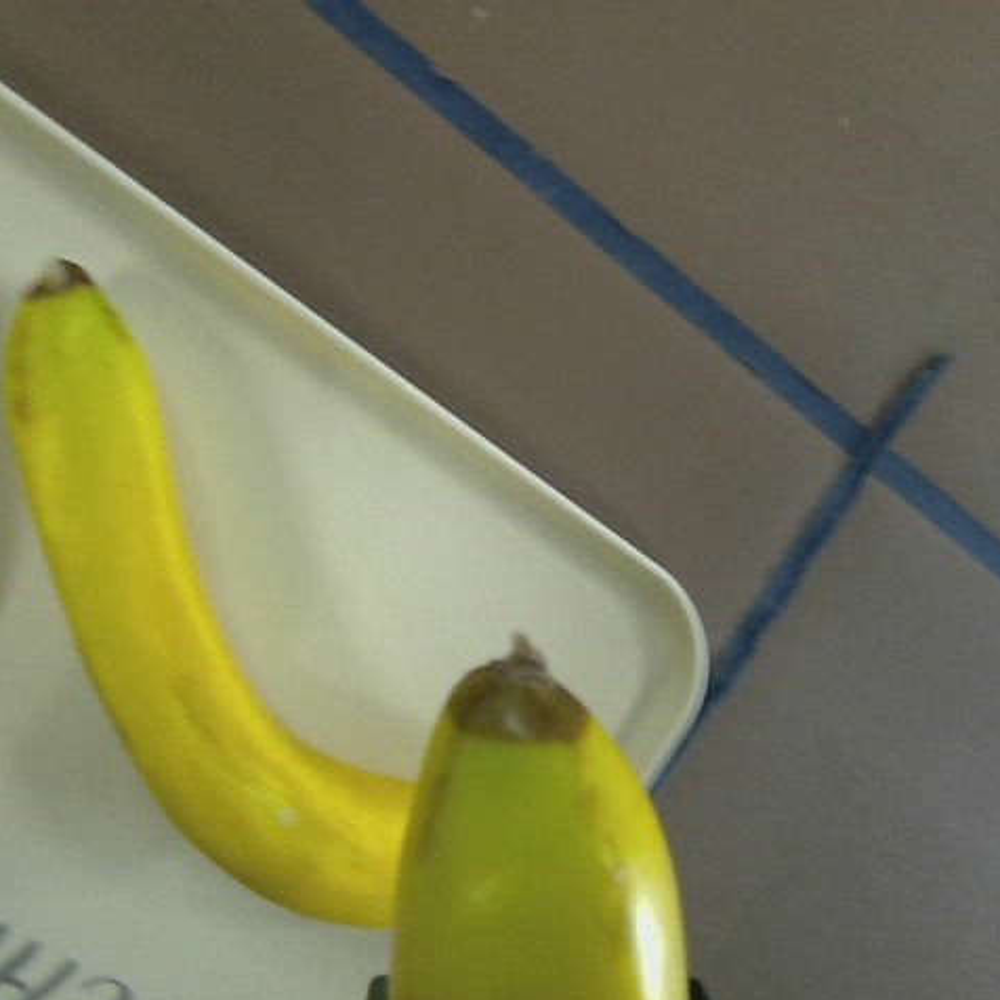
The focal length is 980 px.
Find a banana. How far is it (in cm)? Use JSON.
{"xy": [303, 824], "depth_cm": 24.1}
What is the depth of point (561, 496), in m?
0.274
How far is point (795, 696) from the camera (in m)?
0.308
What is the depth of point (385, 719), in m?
0.277
